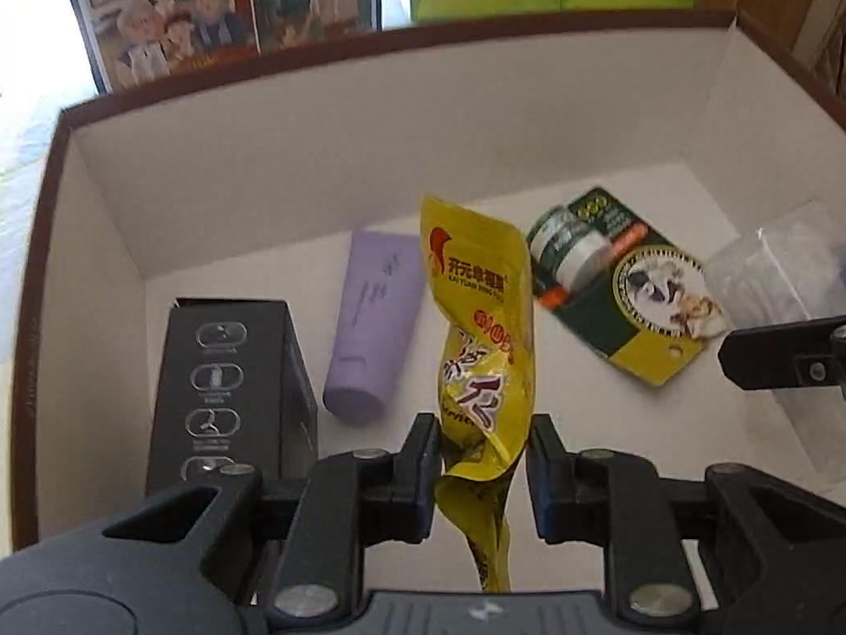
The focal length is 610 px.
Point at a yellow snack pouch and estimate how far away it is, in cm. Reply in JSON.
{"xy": [476, 258], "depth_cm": 14.9}
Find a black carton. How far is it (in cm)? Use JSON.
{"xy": [233, 376], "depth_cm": 17.8}
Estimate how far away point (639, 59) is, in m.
0.29
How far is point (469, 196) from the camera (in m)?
0.34
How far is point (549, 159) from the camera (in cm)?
33.4
